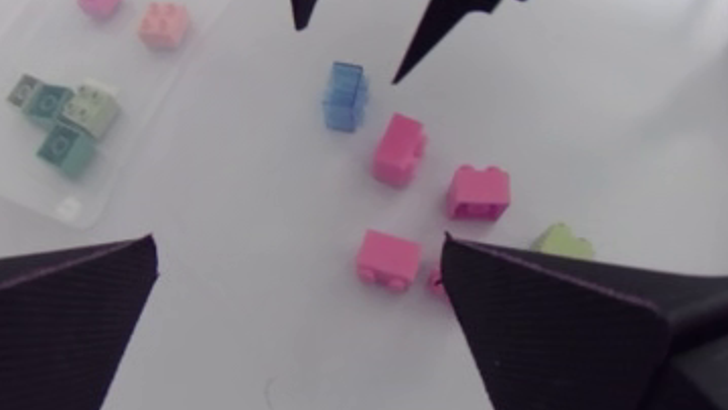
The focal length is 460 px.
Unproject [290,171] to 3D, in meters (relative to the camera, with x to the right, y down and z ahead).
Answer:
(-0.046, -0.021, 0.288)

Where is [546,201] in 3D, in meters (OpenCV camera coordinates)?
(0.117, 0.001, 0.279)

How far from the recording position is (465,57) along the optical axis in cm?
31.5

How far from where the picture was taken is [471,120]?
29.8 cm

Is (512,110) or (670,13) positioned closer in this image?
(512,110)

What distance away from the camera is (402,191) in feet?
0.928

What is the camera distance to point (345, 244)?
273 mm

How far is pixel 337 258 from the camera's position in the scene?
0.270 metres

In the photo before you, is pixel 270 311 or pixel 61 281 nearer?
pixel 61 281

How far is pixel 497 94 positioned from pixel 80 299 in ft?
0.958

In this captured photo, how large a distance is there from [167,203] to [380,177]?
13.8 cm

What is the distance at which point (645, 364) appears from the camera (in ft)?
0.159

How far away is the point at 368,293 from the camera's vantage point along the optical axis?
263mm

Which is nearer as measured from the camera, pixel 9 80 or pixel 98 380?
pixel 98 380

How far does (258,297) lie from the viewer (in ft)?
0.859

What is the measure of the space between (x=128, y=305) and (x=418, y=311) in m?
0.194

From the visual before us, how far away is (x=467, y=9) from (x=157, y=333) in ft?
0.833

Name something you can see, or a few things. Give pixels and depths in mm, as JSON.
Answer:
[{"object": "lime-green plastic brick", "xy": [558, 234], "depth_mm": 240}]
